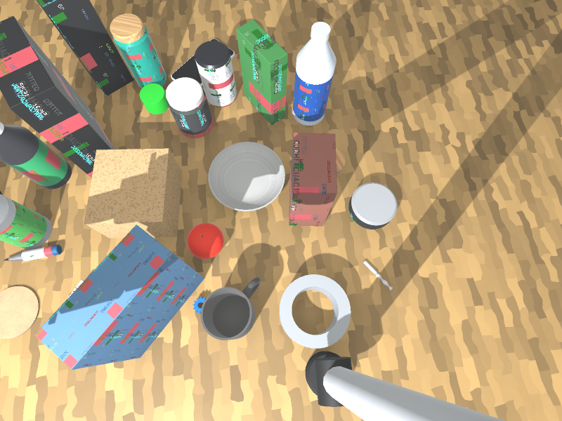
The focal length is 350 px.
Operator: Say the depth of the mug located at x=229, y=311.
[A] 1.27 m [B] 0.60 m
Robot: [B]
Operator: Relative to the camera, is the marker located at x=37, y=253 farther off than the surface at x=45, y=113?
[A] No [B] Yes
Robot: [B]
Operator: Q: distance between the bowl located at x=246, y=176 and the surface at x=185, y=283?
[A] 0.17 m [B] 0.35 m [C] 0.24 m [D] 0.12 m
Robot: [C]
Operator: So how far away from us is the surface at x=185, y=283 in this picture?
[A] 0.55 m [B] 1.12 m
Robot: [A]
Operator: From where this photo was taken, how far away is the bowl located at x=246, y=176?
[A] 0.69 m [B] 0.35 m
Robot: [A]
Operator: The surface at x=521, y=285 vs the surface at x=350, y=64: is the first one nearer the camera?
[A] Yes [B] No
Robot: [A]
